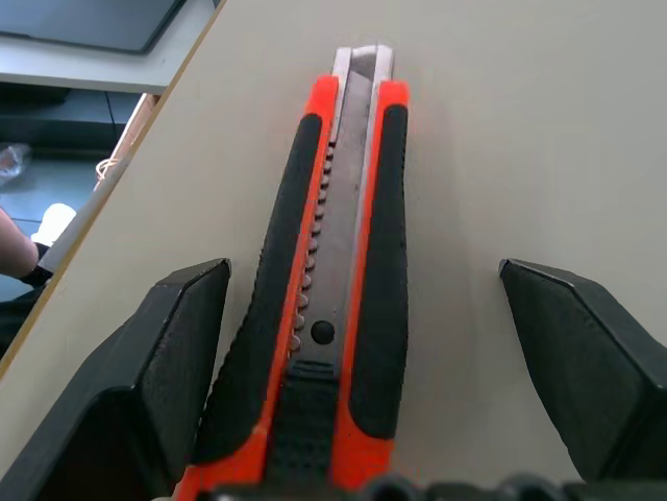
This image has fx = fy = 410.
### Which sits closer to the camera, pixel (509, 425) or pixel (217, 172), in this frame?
Pixel (509, 425).

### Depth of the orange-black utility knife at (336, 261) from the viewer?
Approximately 3.7 inches.

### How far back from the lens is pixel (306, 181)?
Approximately 3.9 inches.

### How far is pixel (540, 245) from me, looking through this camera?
Approximately 4.1 inches.

